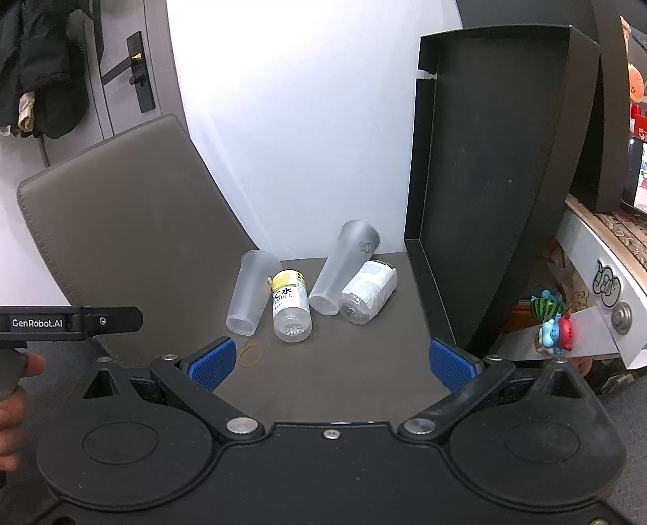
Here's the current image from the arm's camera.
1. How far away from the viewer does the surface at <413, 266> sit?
About 0.551 metres
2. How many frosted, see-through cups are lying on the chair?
Two cups
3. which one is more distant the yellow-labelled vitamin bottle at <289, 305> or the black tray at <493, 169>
The yellow-labelled vitamin bottle
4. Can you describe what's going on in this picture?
Some frosted cups and small bottles are lying on a grey chair, with a thin rubber band near them. A large black box stands upright on the right, beside a white piece of furniture and some small colourful toys. A black gripper with blue pads reaches in from the bottom, and a hand shows at the left edge.
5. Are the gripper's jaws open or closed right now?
They are open
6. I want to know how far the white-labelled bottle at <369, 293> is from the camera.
About 0.453 metres
